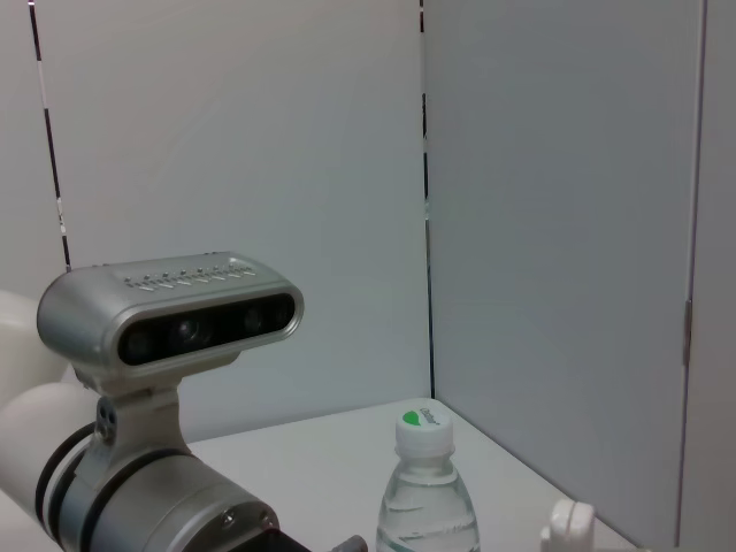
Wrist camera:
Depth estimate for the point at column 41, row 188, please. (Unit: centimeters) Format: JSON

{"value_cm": 70.6}

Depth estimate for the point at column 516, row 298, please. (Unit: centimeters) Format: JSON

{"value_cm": 68.6}

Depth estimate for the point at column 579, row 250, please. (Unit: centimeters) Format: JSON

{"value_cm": 58.8}

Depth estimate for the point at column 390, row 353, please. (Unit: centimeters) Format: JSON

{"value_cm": 86.9}

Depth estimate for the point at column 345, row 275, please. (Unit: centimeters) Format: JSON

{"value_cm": 83.0}

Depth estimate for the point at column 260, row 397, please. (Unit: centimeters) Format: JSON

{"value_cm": 82.7}

